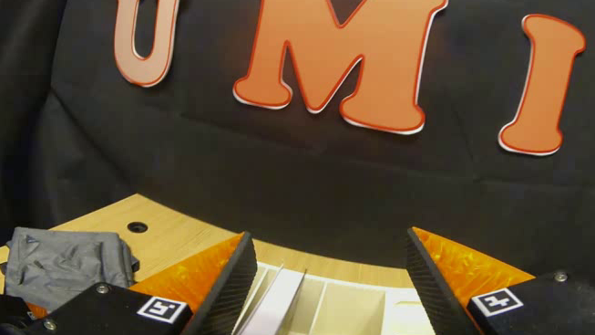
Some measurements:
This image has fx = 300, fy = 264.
Which is farther away in this picture, pixel 118,72 or pixel 536,129?
1) pixel 536,129 2) pixel 118,72
2
Find the distance between pixel 275,164 and the camera.
1) 34 in 2) 24 in 3) 17 in
2
What is the Euclidean distance between pixel 536,129 and pixel 186,62?
1) 60 in 2) 29 in 3) 42 in
2
Given pixel 464,13 and pixel 186,62, return the one farther from the camera.
1) pixel 186,62 2) pixel 464,13
1
is pixel 440,183 more distant from the lens than pixel 319,269
1) No 2) Yes
1
